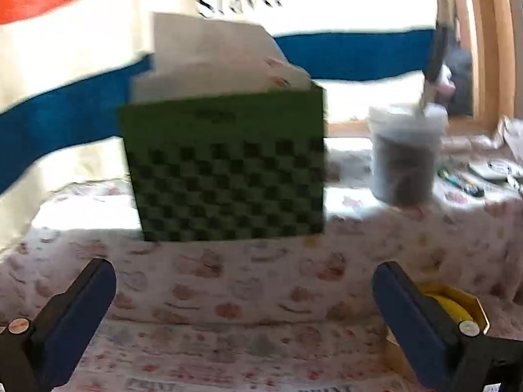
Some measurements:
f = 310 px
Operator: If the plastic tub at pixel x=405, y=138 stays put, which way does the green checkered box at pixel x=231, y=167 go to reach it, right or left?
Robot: right
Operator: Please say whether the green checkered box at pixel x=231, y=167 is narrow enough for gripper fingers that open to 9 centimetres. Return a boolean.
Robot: false
